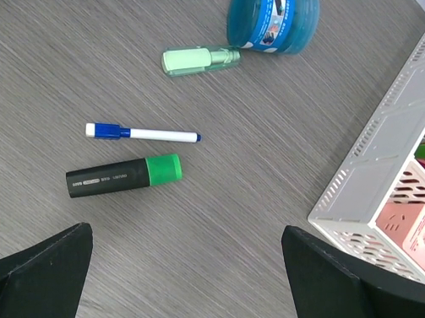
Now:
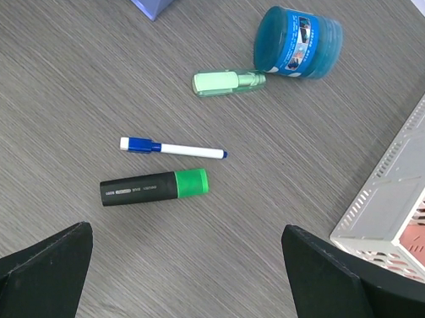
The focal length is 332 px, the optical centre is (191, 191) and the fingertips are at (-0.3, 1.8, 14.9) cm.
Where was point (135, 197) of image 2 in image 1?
[105, 187]
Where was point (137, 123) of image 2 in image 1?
[103, 107]
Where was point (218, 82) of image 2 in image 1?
[189, 60]
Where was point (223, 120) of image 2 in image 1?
[196, 101]
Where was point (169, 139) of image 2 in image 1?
[138, 124]
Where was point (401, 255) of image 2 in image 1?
[377, 236]
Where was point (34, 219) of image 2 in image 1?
out of view
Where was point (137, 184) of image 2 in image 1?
[106, 173]
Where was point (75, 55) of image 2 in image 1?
[30, 32]
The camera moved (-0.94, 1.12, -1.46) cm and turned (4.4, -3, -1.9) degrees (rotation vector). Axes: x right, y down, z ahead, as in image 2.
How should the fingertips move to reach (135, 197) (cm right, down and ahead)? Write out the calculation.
Match in image 1: (105, 187)
Lens distortion: small
Without the rotation = (105, 187) rotated by (-4.4, 3, 1.9) degrees = (123, 210)
Shift in y = 210 - 197 = 13 px
Pixels from centre = 210 - 191 = 19 px
Depth = (focal length * move down - pixels from centre * move ahead) / shift = (332 * 1.12 - 19 * (-1.46)) / 13 = (371.84 - (-27.74)) / 13 = 399.58 / 13 = 30.7 cm
Right of the camera = (x - centre x) * depth / focal length = (135 - 191) * 30.7 / 332 = -5.2 cm
Down from the camera = (y - centre y) * depth / focal length = (197 - 191) * 30.7 / 332 = 0.6 cm
From the fingertips = (right, down, depth) - fingertips = (-5.2, 0.6, 30.7) - (-0.3, 1.8, 14.9) = (-4.9, -1.2, 15.8) cm
Between the fingers? no
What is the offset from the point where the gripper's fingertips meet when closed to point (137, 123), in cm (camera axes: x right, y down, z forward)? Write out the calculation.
Match in image 1: (103, 107)
Lens distortion: small
Without the rotation = (103, 107) rotated by (-4.4, 3, 1.9) degrees = (125, 132)
Shift in x = 125 - 137 = -12 px
Pixels from centre = 125 - 191 = -66 px
Depth = (focal length * move right - pixels from centre * move ahead) / shift = (332 * (-0.94) - (-66) * (-1.46)) / (-12) = (-312.08 - 96.36) / (-12) = -408.44 / (-12) = 34.0 cm
Right of the camera = (x - centre x) * depth / focal length = (137 - 191) * 34.0 / 332 = -5.5 cm
Down from the camera = (y - centre y) * depth / focal length = (123 - 191) * 34.0 / 332 = -7.0 cm
From the fingertips = (right, down, depth) - fingertips = (-5.5, -7.0, 34.0) - (-0.3, 1.8, 14.9) = (-5.2, -8.8, 19.1) cm
Between the fingers? no
